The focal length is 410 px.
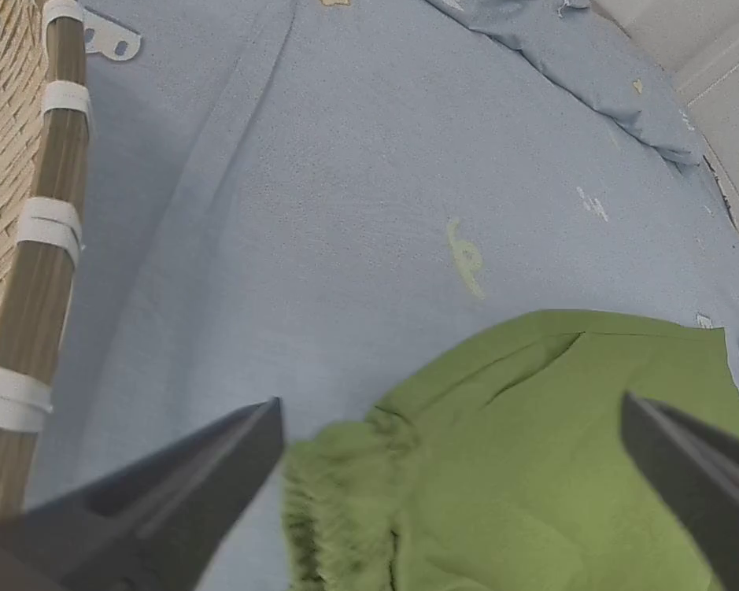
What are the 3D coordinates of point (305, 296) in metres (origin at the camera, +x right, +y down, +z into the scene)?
(-0.027, 0.001, 0.175)

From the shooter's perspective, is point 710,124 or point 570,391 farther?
point 710,124

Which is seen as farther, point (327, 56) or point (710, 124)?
point (710, 124)

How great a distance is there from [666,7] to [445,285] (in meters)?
1.721

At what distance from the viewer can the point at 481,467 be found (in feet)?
0.588

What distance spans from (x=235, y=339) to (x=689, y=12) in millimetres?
1727

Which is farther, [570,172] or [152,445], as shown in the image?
[570,172]

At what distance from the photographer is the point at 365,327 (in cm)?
18.3

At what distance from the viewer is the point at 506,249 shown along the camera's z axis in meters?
0.253

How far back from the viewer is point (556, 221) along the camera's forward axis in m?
0.299

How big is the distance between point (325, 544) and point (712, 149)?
1274 millimetres

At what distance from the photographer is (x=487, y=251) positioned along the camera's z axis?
0.243 metres

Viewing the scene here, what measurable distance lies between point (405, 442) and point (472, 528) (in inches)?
1.91

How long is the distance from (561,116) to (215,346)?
43.6 cm

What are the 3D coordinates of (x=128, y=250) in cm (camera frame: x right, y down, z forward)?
(-9.0, -1.3, 14.5)

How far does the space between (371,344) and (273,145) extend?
107mm

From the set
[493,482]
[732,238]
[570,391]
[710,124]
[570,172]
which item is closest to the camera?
[493,482]

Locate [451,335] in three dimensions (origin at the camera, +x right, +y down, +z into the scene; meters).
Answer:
(0.040, 0.021, 0.205)

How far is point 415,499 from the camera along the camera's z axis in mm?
160

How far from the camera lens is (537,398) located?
20.4cm

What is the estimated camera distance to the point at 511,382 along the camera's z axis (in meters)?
0.203

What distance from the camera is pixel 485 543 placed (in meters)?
0.164

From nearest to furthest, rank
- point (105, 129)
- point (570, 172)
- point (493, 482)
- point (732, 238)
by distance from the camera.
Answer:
point (105, 129) < point (493, 482) < point (570, 172) < point (732, 238)
